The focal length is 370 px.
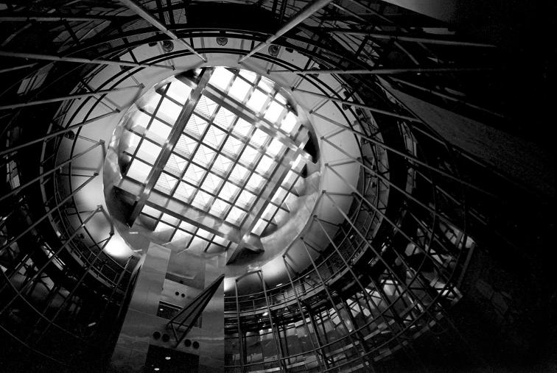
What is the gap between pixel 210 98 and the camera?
22.4 metres

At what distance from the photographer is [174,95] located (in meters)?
22.7

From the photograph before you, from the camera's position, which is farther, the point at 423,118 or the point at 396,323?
the point at 396,323

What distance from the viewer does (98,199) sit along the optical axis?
23.5m

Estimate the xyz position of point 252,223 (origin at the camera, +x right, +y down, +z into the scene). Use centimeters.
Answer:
(-195, 274, 2744)

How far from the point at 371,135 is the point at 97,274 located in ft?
61.2

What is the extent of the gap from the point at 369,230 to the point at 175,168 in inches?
534

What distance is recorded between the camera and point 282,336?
25.5 m

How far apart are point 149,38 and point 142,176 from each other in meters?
12.9

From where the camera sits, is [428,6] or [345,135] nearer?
[428,6]

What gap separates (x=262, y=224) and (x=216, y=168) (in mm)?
6143

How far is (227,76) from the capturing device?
22.6m

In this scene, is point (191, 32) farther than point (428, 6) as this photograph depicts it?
Yes

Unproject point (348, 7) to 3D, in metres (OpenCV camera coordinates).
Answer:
(2.55, -6.55, 13.49)

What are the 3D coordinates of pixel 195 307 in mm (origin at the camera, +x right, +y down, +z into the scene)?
(-4271, 6264, 19000)

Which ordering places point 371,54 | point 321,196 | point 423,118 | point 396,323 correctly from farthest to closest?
point 321,196 > point 396,323 > point 371,54 > point 423,118

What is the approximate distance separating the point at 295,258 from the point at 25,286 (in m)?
16.5

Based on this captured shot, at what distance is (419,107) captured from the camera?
12.3 metres

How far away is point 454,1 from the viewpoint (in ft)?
24.9

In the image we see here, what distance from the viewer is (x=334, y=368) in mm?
19250

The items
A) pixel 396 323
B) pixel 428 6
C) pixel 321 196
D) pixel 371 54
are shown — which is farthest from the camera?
pixel 321 196

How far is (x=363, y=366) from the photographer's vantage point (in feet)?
64.8

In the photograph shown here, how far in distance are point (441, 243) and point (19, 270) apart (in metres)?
22.9
